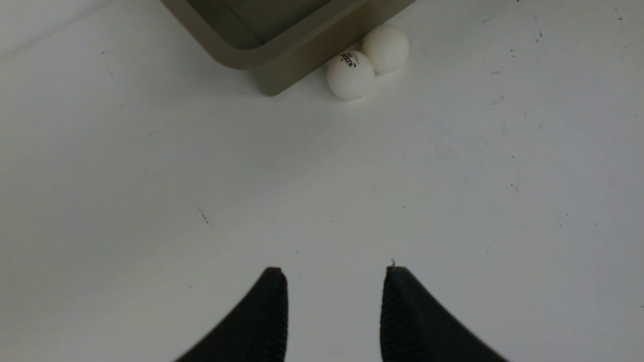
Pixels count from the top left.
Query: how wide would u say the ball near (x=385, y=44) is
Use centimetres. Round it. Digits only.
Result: 4
